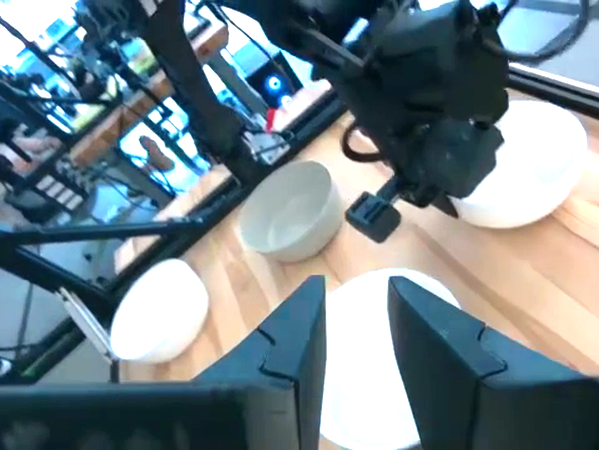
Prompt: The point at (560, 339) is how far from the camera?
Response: Approx. 34.3 cm

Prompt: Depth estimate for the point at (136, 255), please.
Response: Approx. 84.4 cm

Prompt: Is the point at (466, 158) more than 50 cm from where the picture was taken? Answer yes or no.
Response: No

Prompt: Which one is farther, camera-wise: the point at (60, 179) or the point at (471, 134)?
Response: The point at (60, 179)

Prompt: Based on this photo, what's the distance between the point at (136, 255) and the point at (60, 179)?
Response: Approx. 118.4 cm

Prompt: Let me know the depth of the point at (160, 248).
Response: Approx. 80.2 cm

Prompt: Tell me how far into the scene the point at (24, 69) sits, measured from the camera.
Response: Approx. 174.5 cm

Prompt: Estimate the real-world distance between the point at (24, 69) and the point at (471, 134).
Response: Approx. 200.0 cm

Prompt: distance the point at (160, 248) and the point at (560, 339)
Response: Approx. 67.8 cm

